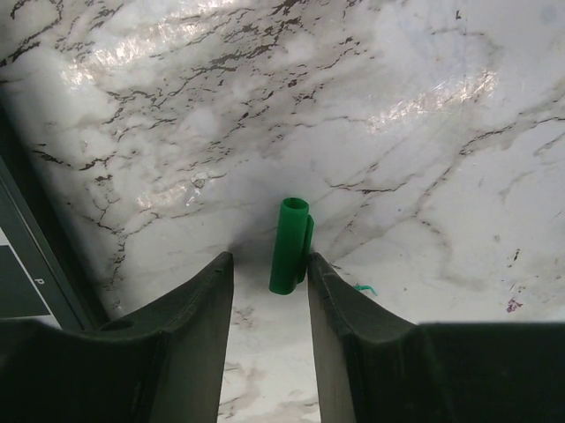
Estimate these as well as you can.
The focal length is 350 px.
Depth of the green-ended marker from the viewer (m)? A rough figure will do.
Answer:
0.13 m
